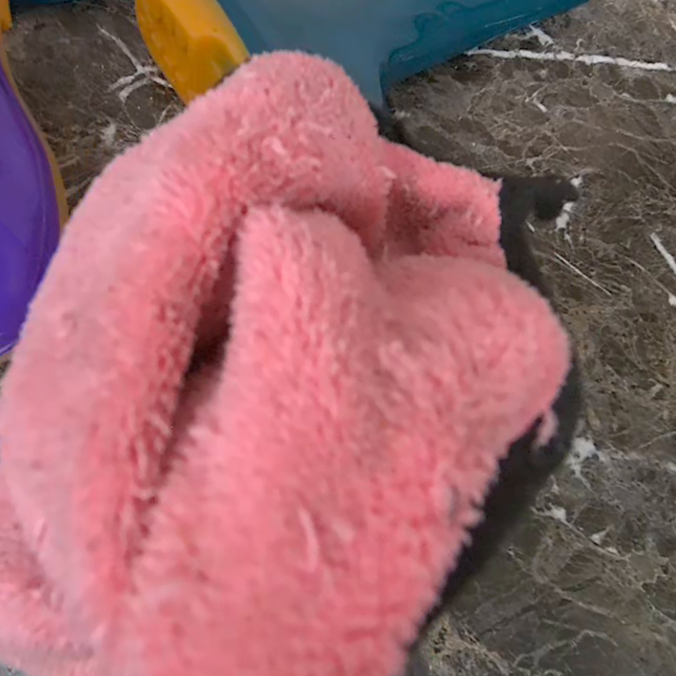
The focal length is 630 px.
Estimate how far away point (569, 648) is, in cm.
31.9
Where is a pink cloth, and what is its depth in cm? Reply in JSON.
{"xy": [195, 554], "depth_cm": 6.3}
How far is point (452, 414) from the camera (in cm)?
7.0
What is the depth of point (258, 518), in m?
0.06
